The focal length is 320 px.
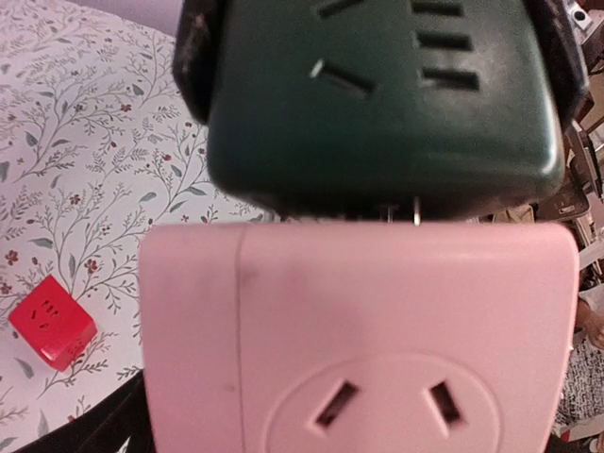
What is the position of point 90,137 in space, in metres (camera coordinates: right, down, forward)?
(-0.286, -0.117, 0.369)

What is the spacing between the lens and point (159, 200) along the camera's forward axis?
383 mm

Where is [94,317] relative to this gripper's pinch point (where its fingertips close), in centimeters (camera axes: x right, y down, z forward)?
(-20.8, 4.5, 18.2)

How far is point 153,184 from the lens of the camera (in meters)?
0.39

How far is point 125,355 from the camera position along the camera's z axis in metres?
0.27

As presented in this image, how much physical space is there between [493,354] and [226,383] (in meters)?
0.03

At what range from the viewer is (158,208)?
376 millimetres

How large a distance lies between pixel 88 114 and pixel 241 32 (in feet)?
1.54

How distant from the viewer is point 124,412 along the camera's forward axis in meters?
0.07

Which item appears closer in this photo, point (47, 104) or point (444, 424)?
point (444, 424)

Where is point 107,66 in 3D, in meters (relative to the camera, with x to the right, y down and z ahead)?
(-0.330, -0.269, 0.444)

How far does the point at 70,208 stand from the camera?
1.027 ft

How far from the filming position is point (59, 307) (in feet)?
0.70

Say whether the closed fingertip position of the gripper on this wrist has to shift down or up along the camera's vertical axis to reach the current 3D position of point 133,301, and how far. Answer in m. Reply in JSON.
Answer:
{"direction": "down", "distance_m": 0.031}

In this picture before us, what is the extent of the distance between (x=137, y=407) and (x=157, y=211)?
1.094 feet

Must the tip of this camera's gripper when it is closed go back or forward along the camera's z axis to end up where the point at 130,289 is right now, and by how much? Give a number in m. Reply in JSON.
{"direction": "forward", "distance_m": 0.218}

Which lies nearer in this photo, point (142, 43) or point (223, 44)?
point (223, 44)

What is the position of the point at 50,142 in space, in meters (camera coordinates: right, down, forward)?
(-0.331, -0.107, 0.333)

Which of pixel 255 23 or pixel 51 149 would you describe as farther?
pixel 51 149

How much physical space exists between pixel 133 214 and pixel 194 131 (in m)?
0.18

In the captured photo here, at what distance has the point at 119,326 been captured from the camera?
0.935 ft

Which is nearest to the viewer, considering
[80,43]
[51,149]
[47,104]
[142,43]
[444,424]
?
[444,424]

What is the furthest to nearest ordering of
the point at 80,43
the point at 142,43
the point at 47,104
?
the point at 142,43
the point at 80,43
the point at 47,104

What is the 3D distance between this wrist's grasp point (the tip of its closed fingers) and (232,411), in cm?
6.7

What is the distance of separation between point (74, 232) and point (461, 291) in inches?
15.13

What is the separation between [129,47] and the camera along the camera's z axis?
494 millimetres
